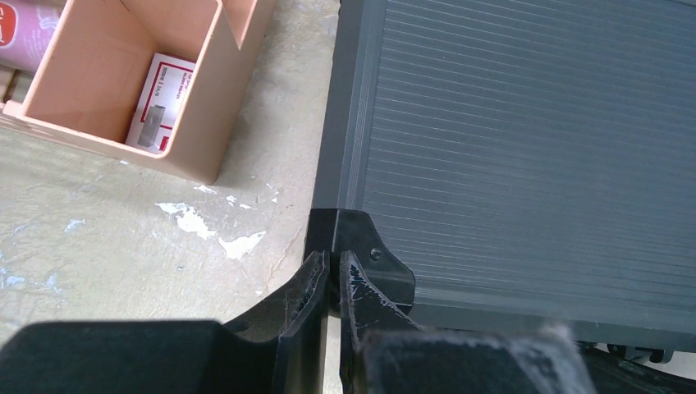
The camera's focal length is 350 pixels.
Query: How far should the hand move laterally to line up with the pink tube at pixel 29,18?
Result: 170 mm left.
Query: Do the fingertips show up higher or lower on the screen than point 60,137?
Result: Lower.
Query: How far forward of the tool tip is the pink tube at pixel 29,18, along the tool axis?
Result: 123 mm.
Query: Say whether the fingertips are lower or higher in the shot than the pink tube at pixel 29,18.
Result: Lower.
